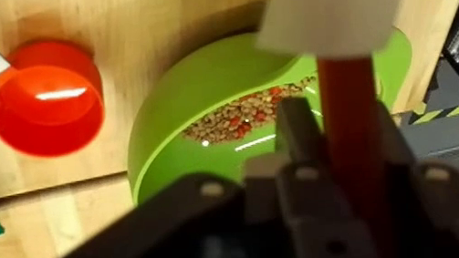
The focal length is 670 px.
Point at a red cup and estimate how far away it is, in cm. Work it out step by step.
Location: (47, 91)
Opposite edges: (46, 41), (46, 157)
Apparent span = 157 - 41 = 116 px
True span ≈ 8.1 cm
Depth = focal length × true span / apparent span = 670 × 8.1 / 116 = 46.8 cm
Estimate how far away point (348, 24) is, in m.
0.144
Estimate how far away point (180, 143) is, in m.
0.534
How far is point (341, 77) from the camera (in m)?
0.142
